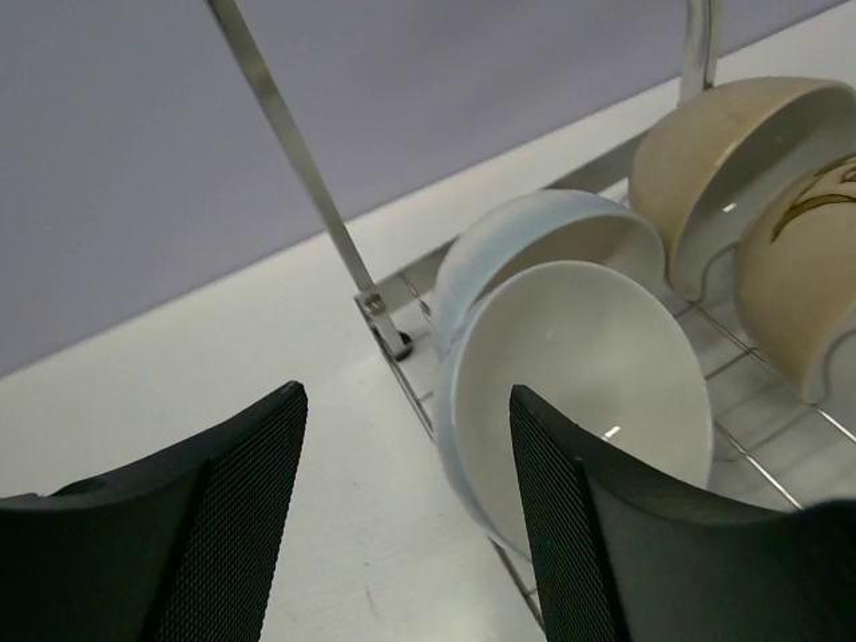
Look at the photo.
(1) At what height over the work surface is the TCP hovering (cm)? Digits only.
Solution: 17.6
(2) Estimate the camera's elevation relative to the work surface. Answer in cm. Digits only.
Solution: 30.0
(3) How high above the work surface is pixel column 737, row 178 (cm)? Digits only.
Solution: 8.3
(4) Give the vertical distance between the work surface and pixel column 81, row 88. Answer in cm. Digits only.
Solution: 18.5
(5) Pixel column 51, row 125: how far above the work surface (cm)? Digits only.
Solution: 17.3
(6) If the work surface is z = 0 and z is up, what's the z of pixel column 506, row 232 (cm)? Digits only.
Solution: 14.4
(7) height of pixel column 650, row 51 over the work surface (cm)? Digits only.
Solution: 3.5
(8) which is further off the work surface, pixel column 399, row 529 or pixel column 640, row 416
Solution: pixel column 640, row 416
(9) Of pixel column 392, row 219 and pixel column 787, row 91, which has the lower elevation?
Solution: pixel column 392, row 219
